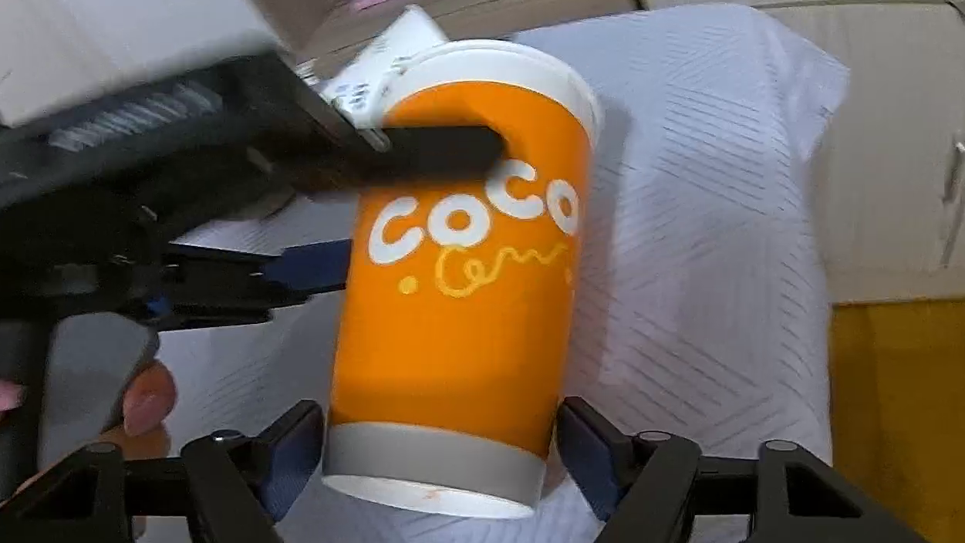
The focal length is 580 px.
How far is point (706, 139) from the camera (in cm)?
21.4
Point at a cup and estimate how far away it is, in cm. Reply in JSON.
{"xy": [468, 272], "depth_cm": 13.5}
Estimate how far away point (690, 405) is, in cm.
15.5
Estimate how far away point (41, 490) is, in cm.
6.8
